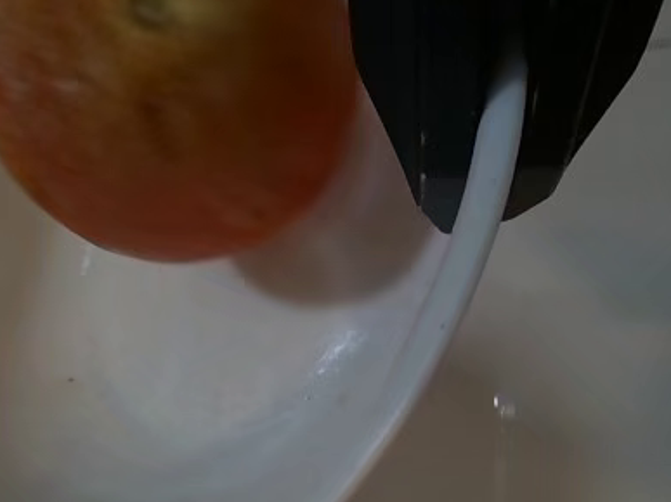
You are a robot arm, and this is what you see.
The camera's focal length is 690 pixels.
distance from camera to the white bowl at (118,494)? 14.0 centimetres
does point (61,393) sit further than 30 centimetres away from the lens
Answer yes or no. no
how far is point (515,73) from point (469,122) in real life 0.7 centimetres
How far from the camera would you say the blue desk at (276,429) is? I can't tell, because I don't see any blue desk.
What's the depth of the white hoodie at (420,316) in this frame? I don't see the white hoodie anywhere in the frame.
